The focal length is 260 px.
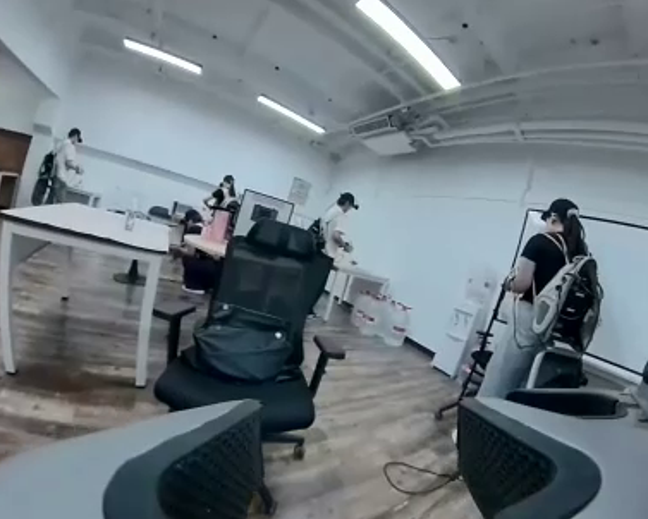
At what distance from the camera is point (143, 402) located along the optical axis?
1108 millimetres

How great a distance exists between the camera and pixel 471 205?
9.887 feet

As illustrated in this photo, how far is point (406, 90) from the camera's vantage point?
10.642 ft

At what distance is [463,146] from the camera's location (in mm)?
3306

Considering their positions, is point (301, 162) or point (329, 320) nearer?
point (329, 320)

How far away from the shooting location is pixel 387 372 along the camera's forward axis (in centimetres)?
231.0

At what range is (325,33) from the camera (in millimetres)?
2520

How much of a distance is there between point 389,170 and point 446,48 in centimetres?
243.4

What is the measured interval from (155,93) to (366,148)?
430.2 centimetres

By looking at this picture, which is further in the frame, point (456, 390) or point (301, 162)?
point (301, 162)

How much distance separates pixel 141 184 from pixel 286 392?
16.929ft

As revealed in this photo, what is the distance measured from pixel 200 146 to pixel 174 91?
1.176m

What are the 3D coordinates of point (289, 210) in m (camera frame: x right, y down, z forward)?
(-0.292, -0.412, 2.181)

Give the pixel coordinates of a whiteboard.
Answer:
(647, 294)

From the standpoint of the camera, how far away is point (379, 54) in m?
2.664

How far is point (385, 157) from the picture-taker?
4.707 meters

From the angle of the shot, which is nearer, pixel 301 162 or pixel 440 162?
pixel 440 162

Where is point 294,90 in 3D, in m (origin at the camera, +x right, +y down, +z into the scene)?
(-0.570, -2.914, 4.083)
